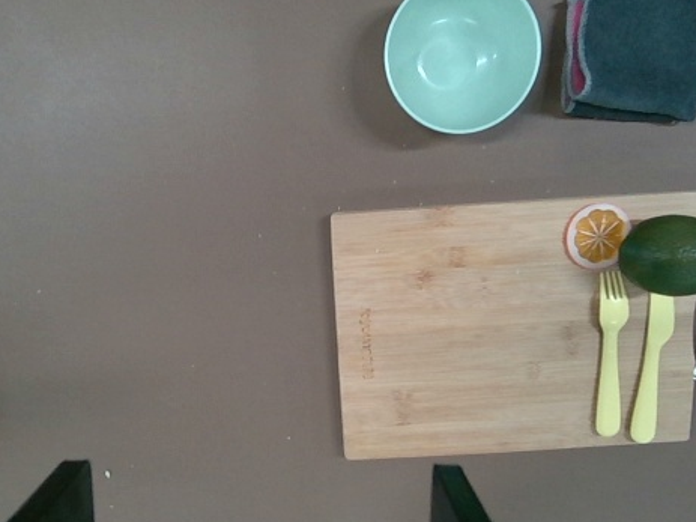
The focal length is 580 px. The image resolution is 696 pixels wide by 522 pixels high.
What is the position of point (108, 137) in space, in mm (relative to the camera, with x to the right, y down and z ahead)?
(-211, -109, 501)

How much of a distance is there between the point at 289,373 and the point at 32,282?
0.841 feet

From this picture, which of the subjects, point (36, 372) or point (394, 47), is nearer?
point (394, 47)

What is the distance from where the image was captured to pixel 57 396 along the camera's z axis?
0.545m

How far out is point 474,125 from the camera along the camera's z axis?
0.469 meters

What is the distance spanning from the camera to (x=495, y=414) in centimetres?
55.3

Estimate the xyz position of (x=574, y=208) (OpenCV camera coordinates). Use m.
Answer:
(0.196, -0.045, 0.518)

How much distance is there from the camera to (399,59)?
0.473 metres

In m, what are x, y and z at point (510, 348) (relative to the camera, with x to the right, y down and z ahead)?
(0.147, 0.080, 0.540)

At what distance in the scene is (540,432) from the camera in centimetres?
55.9

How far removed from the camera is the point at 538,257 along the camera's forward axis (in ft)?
1.721

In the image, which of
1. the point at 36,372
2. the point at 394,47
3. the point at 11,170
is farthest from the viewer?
the point at 36,372

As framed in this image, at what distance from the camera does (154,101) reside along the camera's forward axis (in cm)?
49.6

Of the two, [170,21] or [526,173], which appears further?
[526,173]

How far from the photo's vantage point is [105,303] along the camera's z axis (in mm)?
529

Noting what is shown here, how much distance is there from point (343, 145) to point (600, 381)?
319 mm

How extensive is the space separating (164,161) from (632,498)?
556 mm

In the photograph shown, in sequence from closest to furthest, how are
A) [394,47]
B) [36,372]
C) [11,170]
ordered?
1. [394,47]
2. [11,170]
3. [36,372]

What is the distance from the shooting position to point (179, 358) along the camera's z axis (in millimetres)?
543

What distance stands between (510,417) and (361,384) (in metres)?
0.144

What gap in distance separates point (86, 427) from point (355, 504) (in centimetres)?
27.8

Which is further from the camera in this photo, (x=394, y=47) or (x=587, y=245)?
(x=587, y=245)

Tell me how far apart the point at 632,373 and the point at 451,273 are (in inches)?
7.65
